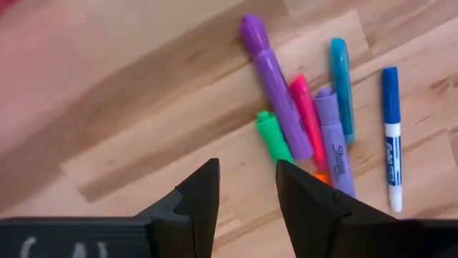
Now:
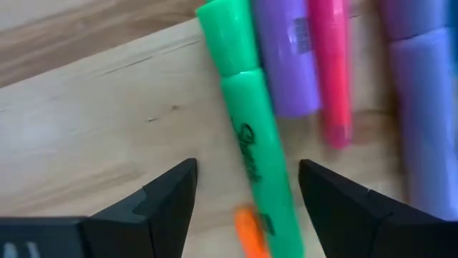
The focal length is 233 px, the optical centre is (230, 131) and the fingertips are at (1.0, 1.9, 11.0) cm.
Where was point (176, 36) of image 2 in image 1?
[241, 132]
